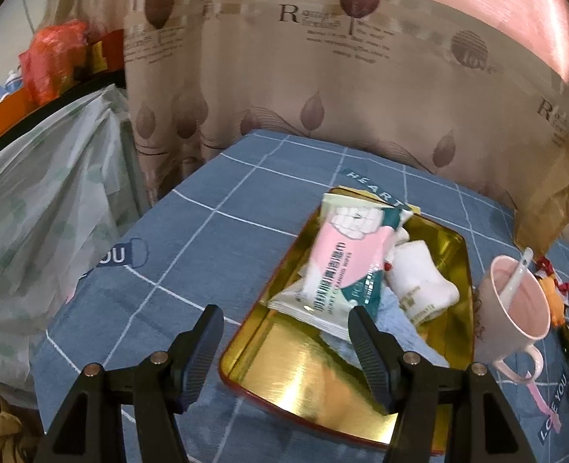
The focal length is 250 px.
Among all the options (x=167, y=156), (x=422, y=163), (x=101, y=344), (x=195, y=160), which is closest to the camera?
(x=101, y=344)

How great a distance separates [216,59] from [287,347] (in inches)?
20.15

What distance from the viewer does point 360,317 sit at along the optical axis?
0.325 ft

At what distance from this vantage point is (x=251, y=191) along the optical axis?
0.350m

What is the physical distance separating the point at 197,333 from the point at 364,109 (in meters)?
0.476

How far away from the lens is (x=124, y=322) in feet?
0.617

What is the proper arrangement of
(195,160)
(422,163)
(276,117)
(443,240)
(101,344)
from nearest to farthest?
(101,344)
(443,240)
(422,163)
(276,117)
(195,160)

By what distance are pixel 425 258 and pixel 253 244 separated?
187mm

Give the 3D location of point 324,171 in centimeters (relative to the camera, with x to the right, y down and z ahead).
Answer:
(6.9, -10.3, 40.9)

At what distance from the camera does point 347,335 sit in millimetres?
162

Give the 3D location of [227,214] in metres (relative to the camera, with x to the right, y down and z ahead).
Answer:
(-0.073, -0.022, 0.310)

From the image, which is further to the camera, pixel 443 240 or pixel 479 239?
pixel 479 239

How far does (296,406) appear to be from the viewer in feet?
0.502

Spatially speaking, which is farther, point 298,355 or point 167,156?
point 167,156

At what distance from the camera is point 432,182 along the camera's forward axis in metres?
0.418

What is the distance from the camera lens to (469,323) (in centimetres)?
15.6

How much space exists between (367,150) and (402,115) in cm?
11.0

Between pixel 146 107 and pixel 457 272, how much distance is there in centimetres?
63.6

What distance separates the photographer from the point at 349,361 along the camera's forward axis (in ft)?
0.530

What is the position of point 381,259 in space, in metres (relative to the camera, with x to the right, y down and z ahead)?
(0.075, 0.021, 0.179)

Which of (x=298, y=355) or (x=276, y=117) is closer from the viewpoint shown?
(x=298, y=355)

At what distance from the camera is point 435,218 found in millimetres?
336

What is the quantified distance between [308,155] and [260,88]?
0.640 feet
